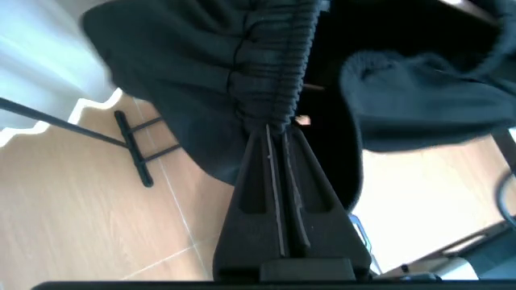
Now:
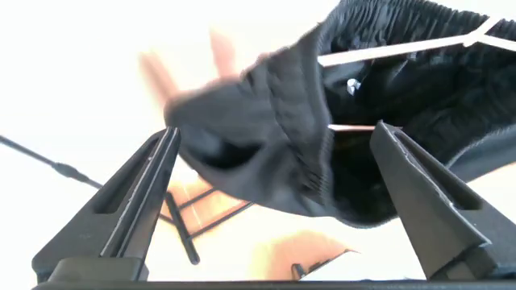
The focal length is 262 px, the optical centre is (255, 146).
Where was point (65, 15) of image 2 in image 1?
out of view
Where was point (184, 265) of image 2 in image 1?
[137, 187]
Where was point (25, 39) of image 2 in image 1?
out of view
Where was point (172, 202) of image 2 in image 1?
[125, 124]
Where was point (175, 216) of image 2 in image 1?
[127, 138]
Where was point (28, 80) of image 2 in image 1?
out of view
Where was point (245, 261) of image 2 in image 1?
[199, 187]
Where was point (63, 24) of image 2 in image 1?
out of view
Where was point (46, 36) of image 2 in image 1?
out of view
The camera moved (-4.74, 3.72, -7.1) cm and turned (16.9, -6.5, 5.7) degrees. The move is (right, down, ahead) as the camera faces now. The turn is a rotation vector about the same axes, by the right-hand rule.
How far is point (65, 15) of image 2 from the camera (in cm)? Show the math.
Match in image 1: out of view, so can't triangulate
Depth by eye ≈ 62.5 cm
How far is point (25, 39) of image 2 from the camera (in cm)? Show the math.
Match in image 1: out of view, so can't triangulate
Depth by eye ≈ 63.4 cm
